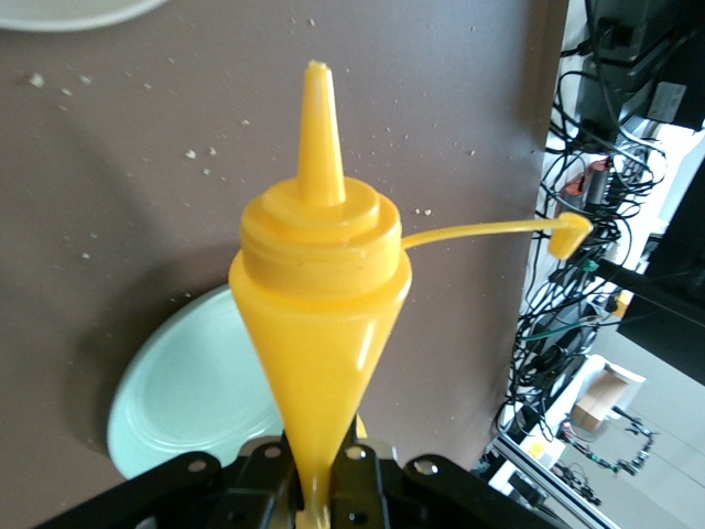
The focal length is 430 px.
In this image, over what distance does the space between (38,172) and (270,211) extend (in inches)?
6.47

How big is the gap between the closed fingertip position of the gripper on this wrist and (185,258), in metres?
0.158

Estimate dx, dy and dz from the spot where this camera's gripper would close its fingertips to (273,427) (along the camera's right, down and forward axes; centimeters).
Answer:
(-6.6, 9.1, 23.5)

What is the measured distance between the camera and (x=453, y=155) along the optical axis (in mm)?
415

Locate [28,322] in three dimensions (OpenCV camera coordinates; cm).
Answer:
(-17.6, 3.0, 22.6)

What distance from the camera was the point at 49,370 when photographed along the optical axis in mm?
245

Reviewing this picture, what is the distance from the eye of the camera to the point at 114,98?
0.206 meters

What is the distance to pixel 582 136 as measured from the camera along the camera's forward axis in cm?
56.3

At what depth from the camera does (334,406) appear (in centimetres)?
11.3

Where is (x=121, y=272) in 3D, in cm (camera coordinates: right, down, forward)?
(-13.7, 0.4, 24.8)

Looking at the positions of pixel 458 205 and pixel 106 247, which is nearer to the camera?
pixel 106 247

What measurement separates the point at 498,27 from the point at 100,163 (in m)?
0.337

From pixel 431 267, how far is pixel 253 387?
0.235 m

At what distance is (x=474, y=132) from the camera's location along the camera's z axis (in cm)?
42.1

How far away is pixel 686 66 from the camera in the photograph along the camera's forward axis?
0.508 metres

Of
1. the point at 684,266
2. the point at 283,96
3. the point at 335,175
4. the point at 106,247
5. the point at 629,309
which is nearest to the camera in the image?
the point at 335,175

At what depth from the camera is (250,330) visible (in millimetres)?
108

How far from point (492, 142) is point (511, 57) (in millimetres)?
83

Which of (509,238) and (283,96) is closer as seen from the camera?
(283,96)

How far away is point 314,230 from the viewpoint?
3.95 inches

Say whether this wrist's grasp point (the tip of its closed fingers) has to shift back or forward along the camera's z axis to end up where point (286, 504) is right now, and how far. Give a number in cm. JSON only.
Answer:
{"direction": "back", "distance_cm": 5.4}

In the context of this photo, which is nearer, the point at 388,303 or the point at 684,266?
the point at 388,303

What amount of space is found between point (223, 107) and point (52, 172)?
0.305 feet

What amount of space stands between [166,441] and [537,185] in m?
0.526

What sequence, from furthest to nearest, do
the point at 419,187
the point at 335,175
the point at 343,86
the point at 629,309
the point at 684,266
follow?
the point at 629,309, the point at 684,266, the point at 419,187, the point at 343,86, the point at 335,175

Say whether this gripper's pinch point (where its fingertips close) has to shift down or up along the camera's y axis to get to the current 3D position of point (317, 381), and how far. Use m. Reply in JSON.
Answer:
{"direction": "up", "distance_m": 0.030}

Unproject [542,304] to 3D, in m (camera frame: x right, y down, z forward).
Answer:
(0.361, 0.074, 0.819)
